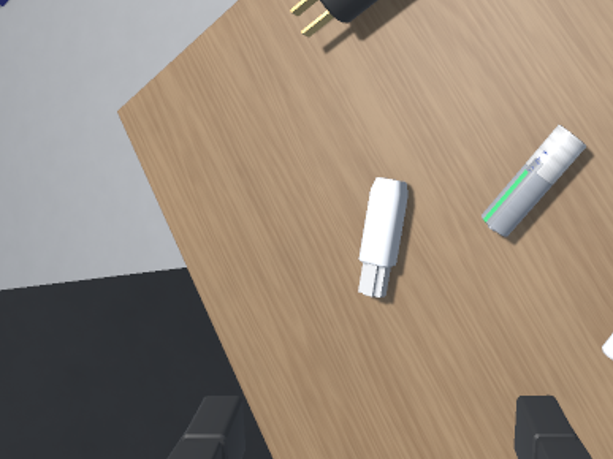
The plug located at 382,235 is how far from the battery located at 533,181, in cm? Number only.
7.1

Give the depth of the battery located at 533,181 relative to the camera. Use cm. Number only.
22.8

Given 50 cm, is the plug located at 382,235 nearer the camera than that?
Yes.

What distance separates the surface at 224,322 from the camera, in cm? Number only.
33.1

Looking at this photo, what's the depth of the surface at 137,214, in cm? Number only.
160.1

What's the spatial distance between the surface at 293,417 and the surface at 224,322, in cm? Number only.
6.4

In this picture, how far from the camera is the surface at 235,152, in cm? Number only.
32.4

